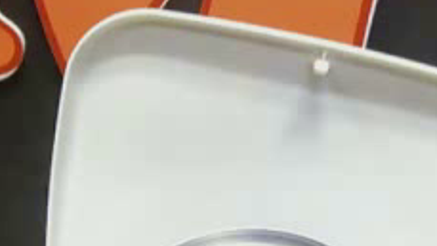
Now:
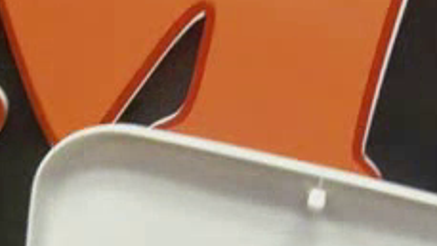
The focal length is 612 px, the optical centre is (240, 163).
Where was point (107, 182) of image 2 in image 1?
[129, 67]
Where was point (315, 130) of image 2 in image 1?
hidden
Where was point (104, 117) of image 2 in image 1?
hidden
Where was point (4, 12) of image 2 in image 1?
out of view
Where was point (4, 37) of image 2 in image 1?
out of view
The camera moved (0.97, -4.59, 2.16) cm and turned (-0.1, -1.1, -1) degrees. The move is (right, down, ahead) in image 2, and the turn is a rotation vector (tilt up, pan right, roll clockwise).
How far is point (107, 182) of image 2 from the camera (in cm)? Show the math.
Match in image 1: (129, 67)
Lens distortion: too large to triangulate
Depth by eye ≈ 18.0 cm
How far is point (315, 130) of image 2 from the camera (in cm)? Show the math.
Match in image 1: hidden, so can't triangulate
Depth by eye ≈ 31.2 cm
